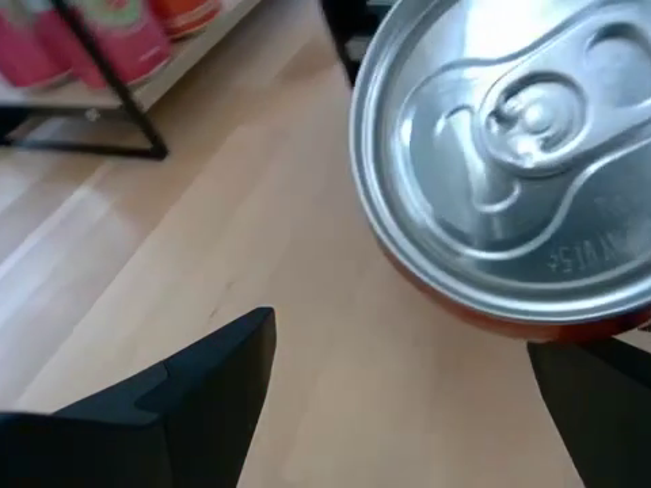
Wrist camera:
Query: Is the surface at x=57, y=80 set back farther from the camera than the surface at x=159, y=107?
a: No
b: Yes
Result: a
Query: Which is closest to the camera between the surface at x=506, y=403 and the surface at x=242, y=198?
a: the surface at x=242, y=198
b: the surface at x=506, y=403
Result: b
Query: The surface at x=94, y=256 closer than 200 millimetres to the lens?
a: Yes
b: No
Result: b
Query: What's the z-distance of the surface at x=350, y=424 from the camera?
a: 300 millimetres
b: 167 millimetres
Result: b
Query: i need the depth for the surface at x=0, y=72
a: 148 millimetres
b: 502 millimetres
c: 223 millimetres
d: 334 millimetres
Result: d
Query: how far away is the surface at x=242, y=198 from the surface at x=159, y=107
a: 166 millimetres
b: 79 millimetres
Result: a
